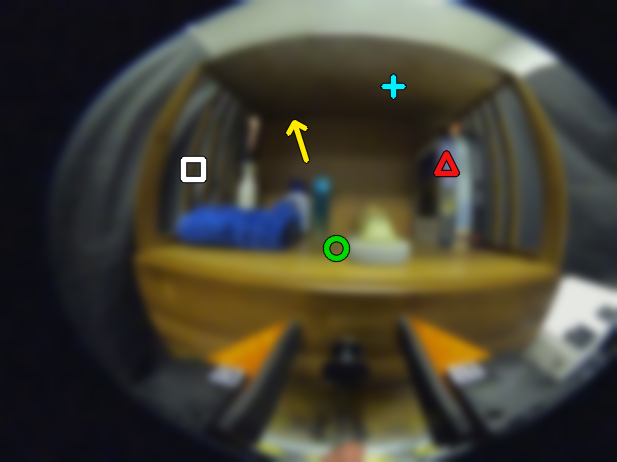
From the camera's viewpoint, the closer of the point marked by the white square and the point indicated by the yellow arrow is the point marked by the white square.
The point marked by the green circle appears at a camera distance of 31.2 centimeters.
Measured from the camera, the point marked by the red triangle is 29.0 centimeters away.
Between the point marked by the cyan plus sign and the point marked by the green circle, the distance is 40.8 centimeters.
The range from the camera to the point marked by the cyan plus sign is 30.8 centimeters.
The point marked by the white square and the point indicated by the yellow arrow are 34.8 centimeters apart.
